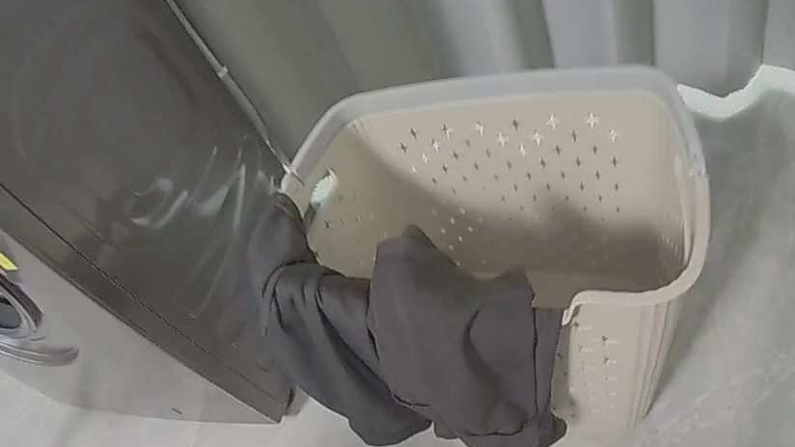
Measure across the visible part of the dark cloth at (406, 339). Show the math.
Real span ≈ 25.0 cm
Edge pixels: (260, 304), (553, 374)
Span in pixels = √((553 - 260)² + (374 - 304)²) = 301 px
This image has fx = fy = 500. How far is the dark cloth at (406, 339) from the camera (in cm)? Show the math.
Distance from the camera = focal length · real span / span in pixels = 500 · 25.0 / 301 = 41.5 cm
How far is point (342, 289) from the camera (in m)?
0.406
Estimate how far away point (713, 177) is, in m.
0.730
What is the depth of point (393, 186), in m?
0.644
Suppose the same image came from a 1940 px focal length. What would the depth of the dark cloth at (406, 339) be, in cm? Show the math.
Distance from the camera = focal length · real span / span in pixels = 1940 · 25.0 / 301 = 161.1 cm
